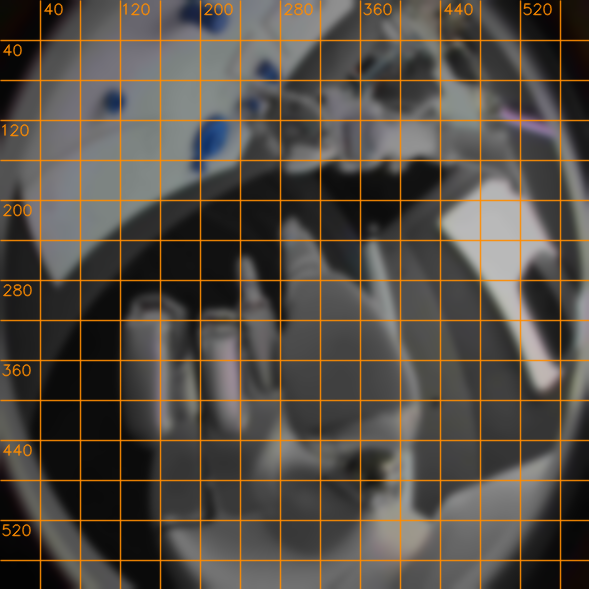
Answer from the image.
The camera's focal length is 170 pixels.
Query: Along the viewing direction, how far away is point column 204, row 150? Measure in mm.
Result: 189 millimetres.
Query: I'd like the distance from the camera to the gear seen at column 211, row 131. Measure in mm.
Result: 174 millimetres.
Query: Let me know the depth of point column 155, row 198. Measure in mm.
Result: 175 millimetres.
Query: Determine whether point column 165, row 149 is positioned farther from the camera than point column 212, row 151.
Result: No.
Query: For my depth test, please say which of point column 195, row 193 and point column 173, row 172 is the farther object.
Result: Point column 195, row 193.
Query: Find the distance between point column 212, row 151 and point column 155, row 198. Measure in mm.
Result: 102 millimetres.
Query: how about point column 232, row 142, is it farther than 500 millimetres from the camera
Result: No.
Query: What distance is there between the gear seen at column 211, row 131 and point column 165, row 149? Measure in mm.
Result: 71 millimetres.
